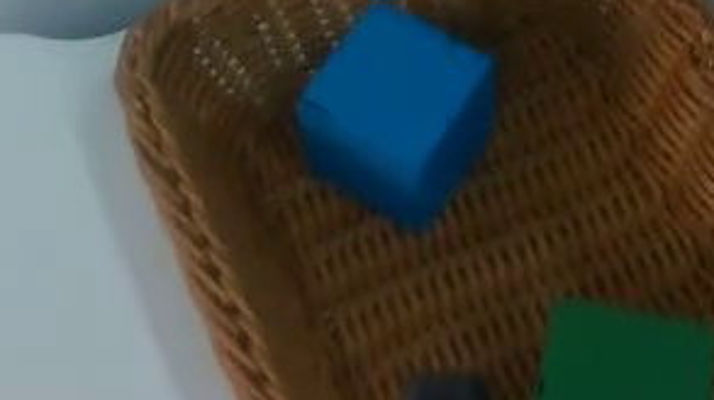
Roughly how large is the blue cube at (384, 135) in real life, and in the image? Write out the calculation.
Actual size ~ 6.8 cm
Edge pixels: (350, 196), (444, 30)
Size in pixels = sqrt((444 - 350)**2 + (196 - 30)**2) = 191 px
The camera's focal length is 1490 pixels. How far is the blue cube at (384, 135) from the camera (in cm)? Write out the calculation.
Distance = focal length * actual size / size in pixels = 1490 * 6.8 / 191 = 53.0 cm
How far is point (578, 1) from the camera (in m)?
0.553
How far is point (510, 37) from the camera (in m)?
0.565
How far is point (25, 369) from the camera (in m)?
0.523
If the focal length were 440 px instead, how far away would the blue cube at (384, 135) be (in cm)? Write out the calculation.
Distance = focal length * actual size / size in pixels = 440 * 6.8 / 191 = 15.7 cm
